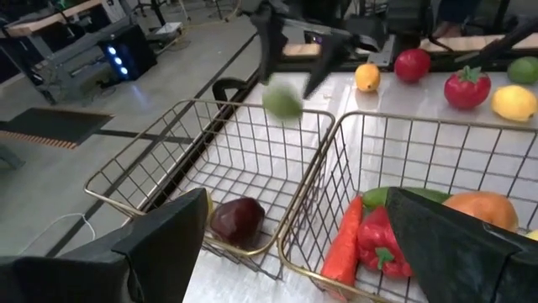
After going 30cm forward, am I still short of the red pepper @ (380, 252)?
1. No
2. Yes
1.

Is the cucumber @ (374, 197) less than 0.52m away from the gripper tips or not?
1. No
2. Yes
2.

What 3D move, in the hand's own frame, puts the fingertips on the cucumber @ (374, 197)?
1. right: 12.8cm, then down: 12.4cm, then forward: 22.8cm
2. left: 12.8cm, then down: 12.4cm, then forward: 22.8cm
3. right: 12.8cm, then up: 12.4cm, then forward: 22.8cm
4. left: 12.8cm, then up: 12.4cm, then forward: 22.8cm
1.

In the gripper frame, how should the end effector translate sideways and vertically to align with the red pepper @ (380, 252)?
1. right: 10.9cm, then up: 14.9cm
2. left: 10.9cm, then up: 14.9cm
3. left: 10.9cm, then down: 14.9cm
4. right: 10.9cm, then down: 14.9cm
4.

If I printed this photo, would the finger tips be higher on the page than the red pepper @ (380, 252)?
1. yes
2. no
1.

